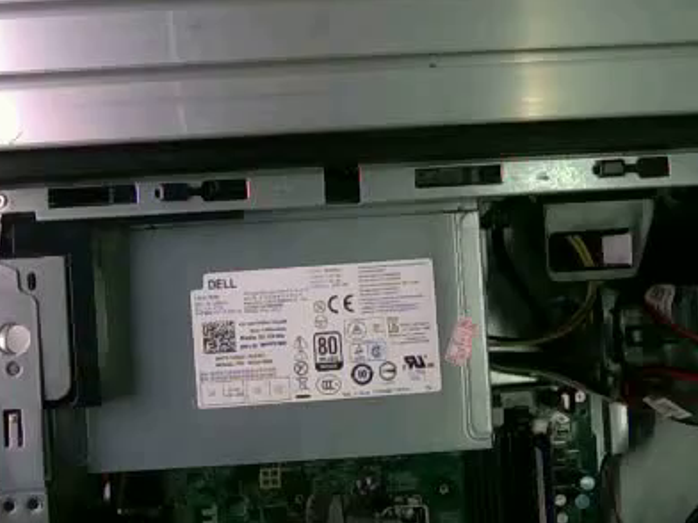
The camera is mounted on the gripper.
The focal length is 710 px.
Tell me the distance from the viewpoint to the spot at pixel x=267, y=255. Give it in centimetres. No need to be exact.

about 22 centimetres

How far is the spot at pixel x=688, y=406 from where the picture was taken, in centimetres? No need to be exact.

about 31 centimetres

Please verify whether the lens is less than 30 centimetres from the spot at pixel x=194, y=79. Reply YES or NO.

NO

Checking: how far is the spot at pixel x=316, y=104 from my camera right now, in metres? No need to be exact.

about 0.38 metres

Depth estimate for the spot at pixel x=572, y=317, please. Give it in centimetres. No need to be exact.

about 38 centimetres

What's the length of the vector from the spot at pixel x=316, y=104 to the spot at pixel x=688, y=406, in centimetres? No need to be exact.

about 23 centimetres

